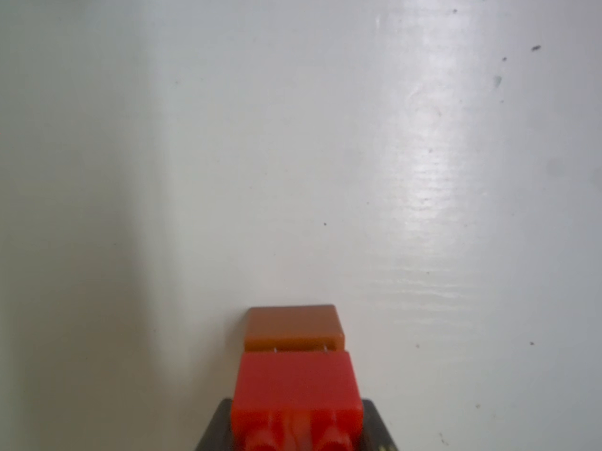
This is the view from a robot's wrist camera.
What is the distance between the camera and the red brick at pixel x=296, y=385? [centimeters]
7.8 cm
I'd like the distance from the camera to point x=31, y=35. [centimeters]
9.0 cm
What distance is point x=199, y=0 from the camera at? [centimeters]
9.1 cm
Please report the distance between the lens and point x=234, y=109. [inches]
3.9 in
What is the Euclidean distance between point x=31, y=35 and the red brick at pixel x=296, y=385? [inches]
4.6 in
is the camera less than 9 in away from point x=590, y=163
yes
